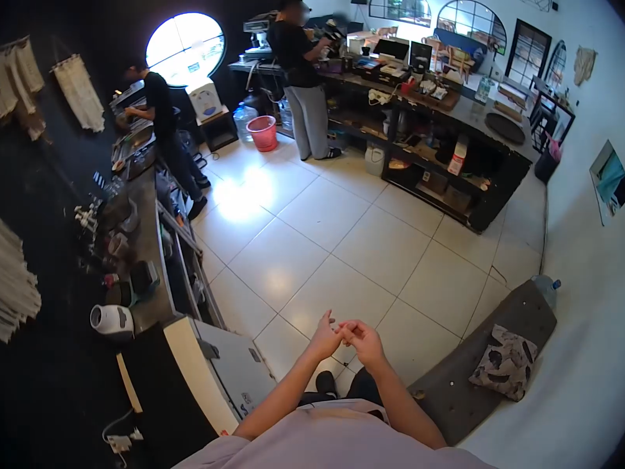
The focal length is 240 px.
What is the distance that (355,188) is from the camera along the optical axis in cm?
197.8

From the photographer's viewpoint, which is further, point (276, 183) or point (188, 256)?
point (276, 183)

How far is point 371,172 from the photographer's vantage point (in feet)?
6.625

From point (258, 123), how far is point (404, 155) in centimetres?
150.4

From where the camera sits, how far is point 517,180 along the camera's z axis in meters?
1.110

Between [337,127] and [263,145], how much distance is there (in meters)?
0.761

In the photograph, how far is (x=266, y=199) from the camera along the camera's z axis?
2079 millimetres

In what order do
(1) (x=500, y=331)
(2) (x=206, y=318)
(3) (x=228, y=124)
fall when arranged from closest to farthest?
(1) (x=500, y=331), (2) (x=206, y=318), (3) (x=228, y=124)

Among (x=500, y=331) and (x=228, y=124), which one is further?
(x=228, y=124)

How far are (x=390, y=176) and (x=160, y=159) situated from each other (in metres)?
2.200

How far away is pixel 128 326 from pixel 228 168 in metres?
1.927

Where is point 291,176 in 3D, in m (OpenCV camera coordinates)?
(-0.198, -0.538, 2.179)

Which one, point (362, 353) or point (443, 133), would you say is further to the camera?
point (443, 133)

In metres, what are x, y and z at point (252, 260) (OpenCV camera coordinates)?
(-0.449, 0.196, 1.759)

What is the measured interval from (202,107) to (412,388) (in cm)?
285.9

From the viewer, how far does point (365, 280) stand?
1620 mm

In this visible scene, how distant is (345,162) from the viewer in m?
2.153

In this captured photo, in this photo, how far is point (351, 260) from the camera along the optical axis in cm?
168.5

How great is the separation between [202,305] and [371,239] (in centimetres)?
129.6

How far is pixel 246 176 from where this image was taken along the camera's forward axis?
2247mm

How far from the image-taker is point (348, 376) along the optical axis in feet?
4.059

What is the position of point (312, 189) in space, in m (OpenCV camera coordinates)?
(-0.001, -0.383, 2.042)

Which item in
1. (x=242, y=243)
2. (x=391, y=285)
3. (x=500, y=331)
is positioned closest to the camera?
(x=500, y=331)
